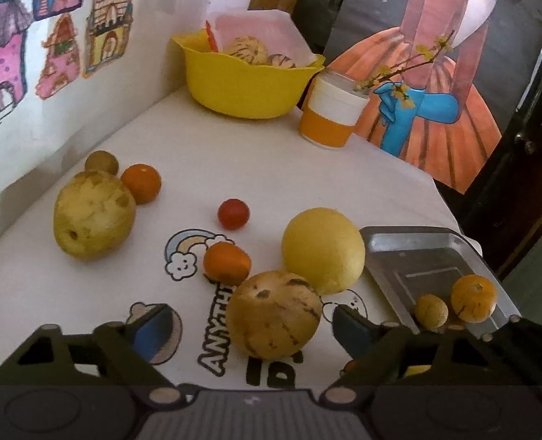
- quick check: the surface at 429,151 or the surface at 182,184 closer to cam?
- The surface at 182,184
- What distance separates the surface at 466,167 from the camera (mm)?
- 787 millimetres
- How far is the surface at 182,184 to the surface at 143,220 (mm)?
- 61 millimetres
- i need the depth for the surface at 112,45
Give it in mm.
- 207 millimetres
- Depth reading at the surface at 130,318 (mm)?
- 148 millimetres
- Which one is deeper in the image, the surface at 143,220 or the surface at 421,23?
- The surface at 421,23
